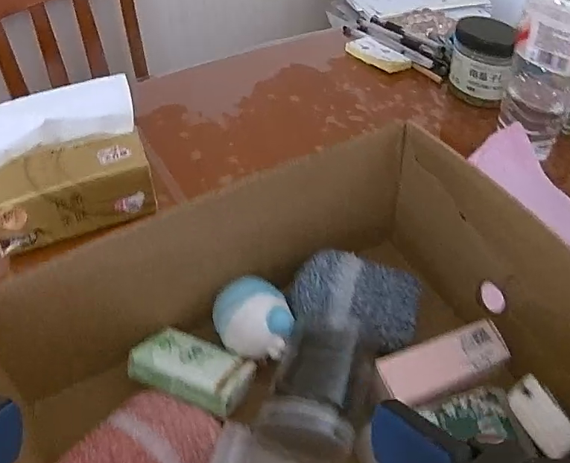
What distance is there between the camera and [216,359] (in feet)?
1.004

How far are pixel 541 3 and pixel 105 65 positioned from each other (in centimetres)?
85.3

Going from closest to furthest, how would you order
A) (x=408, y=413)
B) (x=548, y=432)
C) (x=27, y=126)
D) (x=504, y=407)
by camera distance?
(x=408, y=413), (x=548, y=432), (x=504, y=407), (x=27, y=126)

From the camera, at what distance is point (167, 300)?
317 millimetres

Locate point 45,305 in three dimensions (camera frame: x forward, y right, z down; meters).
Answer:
(0.268, -0.123, 0.038)

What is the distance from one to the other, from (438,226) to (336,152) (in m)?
0.090

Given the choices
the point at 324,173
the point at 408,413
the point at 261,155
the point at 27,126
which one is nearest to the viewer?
the point at 408,413

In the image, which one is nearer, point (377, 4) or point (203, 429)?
point (203, 429)

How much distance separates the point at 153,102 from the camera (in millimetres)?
563

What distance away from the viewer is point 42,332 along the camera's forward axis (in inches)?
10.94

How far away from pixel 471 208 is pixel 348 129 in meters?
0.223

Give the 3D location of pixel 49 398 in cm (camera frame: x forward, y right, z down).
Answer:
(31.2, -14.4, 10.4)

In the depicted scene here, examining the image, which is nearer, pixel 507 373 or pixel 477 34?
pixel 507 373

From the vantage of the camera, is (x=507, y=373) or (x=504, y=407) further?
(x=507, y=373)

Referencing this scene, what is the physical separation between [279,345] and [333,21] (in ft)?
3.397

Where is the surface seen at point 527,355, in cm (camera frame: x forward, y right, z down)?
(31.7, 15.3, 7.3)

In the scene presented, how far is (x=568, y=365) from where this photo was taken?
11.26 inches

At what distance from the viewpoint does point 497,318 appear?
337 mm

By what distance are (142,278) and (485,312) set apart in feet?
0.709

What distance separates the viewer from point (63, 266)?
26.1 centimetres

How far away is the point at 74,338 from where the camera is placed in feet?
0.964

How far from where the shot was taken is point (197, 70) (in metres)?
0.610

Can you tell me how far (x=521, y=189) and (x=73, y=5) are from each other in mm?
843
